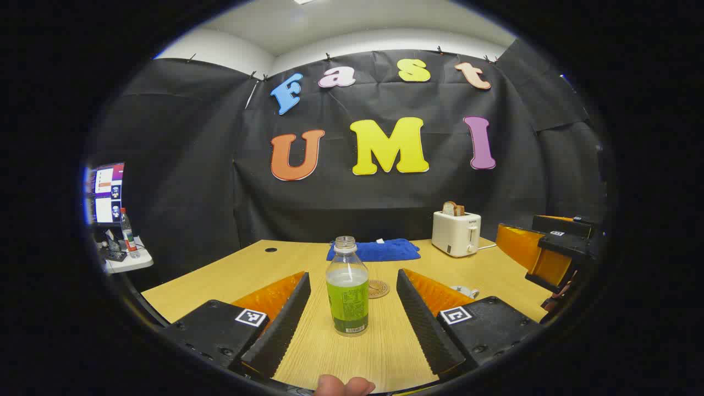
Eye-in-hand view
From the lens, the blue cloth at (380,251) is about 59.6cm away.
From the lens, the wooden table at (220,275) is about 35.2cm away.
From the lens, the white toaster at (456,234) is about 47.9cm away.
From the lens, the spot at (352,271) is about 19.1cm away.
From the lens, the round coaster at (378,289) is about 35.8cm away.
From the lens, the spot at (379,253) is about 58.2cm away.
